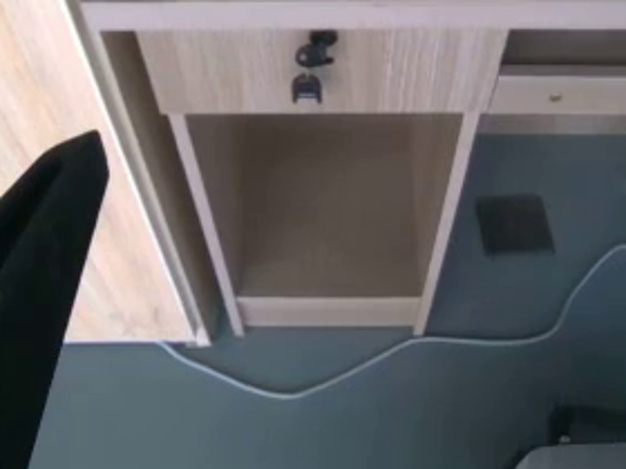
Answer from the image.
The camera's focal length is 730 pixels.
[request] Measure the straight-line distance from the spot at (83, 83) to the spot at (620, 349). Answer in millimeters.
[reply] They're about 917 millimetres apart.
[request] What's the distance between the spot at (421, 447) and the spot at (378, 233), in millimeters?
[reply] About 316 millimetres, straight-line.
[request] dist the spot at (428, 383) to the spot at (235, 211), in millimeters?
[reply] It comes to 393 millimetres.
